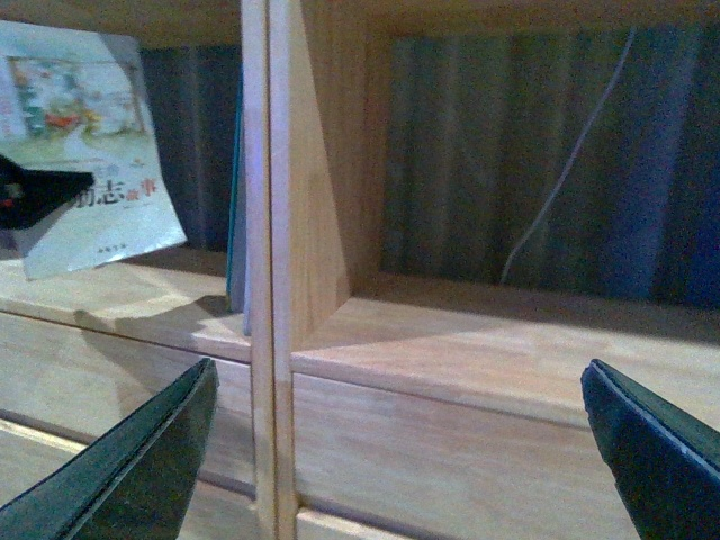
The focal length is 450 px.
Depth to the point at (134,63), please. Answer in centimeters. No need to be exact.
38
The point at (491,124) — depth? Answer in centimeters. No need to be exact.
67
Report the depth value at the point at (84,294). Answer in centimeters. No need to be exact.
52
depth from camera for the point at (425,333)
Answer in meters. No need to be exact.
0.46
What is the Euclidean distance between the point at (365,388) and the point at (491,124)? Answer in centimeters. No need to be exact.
47
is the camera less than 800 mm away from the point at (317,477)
yes
